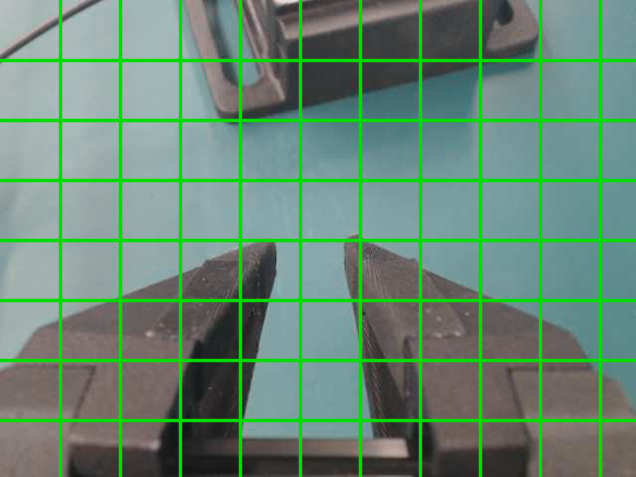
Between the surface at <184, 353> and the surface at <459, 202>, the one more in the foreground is the surface at <184, 353>.
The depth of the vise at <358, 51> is 29.4cm.
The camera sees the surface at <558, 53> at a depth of 32.3cm.
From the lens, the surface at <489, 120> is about 31.9cm away.
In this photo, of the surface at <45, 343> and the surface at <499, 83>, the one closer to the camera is the surface at <45, 343>.
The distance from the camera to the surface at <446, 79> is 32.9cm.
